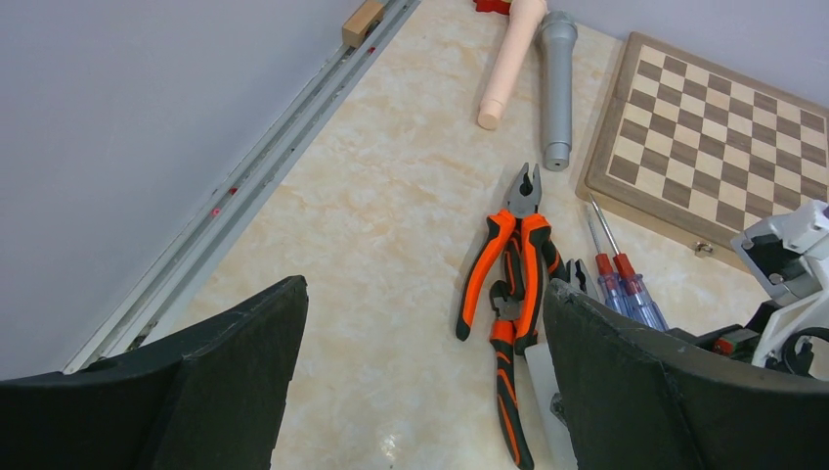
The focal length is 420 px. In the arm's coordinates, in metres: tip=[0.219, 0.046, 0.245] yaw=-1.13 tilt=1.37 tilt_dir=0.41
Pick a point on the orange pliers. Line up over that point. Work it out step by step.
Orange pliers: at (519, 219)
Where the gripper would land: (385, 389)
Offset right in the picture ≈ 0.122 m
Offset up in the picture ≈ 0.153 m
Picture right, in the arm's axes = (cos(yaw), sin(yaw)) = (cos(-1.13), sin(-1.13)) = (0.427, -0.904)
Picture up, in the arm's axes = (-sin(yaw), cos(yaw)) = (0.904, 0.427)
Move = offset right * picture right + offset up * picture up = 0.122 * (0.427, -0.904) + 0.153 * (0.904, 0.427) = (0.190, -0.045) m
Goal = tip + move = (0.219, 0.046) + (0.190, -0.045) = (0.409, 0.001) m
Length of the move = sqrt(0.190^2 + (-0.045)^2) = 0.195 m
Lined up before the move (within 0.02 m)? 0.195 >= 0.02, so no
